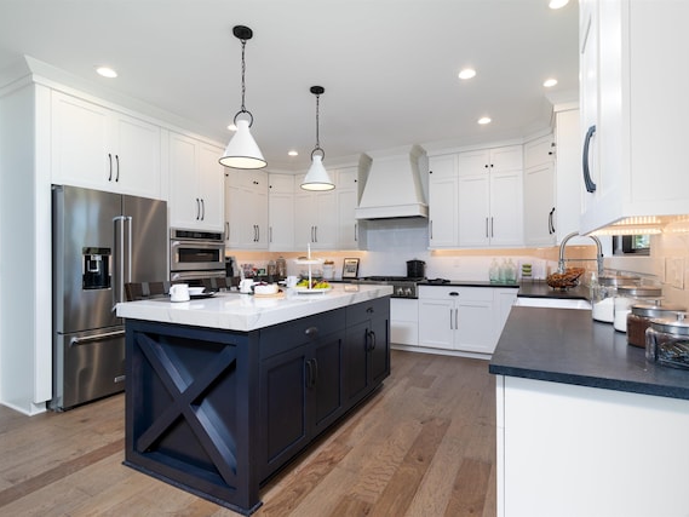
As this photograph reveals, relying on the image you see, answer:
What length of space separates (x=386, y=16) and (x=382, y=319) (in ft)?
7.06

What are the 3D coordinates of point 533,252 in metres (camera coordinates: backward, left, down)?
(-4.55, -2.28, -0.07)

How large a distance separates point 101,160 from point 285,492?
9.65ft

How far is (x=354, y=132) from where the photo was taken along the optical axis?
4242 millimetres

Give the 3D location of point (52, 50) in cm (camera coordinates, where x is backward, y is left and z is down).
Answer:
(-258, 199, -142)

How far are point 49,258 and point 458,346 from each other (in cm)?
397

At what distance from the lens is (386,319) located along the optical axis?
128 inches

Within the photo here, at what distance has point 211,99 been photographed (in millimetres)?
3393

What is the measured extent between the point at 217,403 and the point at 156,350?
0.45 m

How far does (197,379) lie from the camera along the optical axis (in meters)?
1.83

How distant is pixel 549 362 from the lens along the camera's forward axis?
1.00 metres

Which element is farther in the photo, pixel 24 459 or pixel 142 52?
pixel 142 52

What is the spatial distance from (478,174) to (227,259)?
334cm

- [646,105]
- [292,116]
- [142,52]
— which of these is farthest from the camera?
[292,116]

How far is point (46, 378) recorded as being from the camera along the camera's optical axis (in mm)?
2848

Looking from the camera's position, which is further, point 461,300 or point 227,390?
point 461,300

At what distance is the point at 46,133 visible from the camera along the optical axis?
2820 millimetres

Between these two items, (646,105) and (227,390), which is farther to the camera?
(227,390)

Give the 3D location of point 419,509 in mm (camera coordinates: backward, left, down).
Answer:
(-1760, -351, 1172)

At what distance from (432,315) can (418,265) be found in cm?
81

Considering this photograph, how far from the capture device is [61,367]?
2877 millimetres

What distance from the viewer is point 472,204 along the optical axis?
4497 millimetres

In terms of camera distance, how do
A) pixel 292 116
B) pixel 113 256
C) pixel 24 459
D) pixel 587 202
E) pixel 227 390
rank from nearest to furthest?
pixel 587 202 → pixel 227 390 → pixel 24 459 → pixel 113 256 → pixel 292 116
